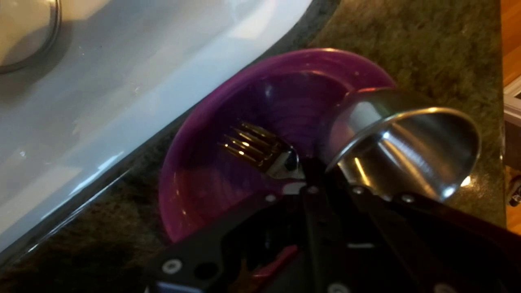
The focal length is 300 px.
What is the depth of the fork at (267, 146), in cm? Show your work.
Real size ≈ 2.5 cm
Edge pixels: (255, 167), (275, 134)
Size in pixels = √((275 - 255)² + (167 - 134)²) = 39 px
Depth = focal length × real size / size in pixels = 300 × 2.5 / 39 = 19.2 cm
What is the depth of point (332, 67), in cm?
20.0
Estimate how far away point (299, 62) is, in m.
0.192
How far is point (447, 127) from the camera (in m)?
0.170
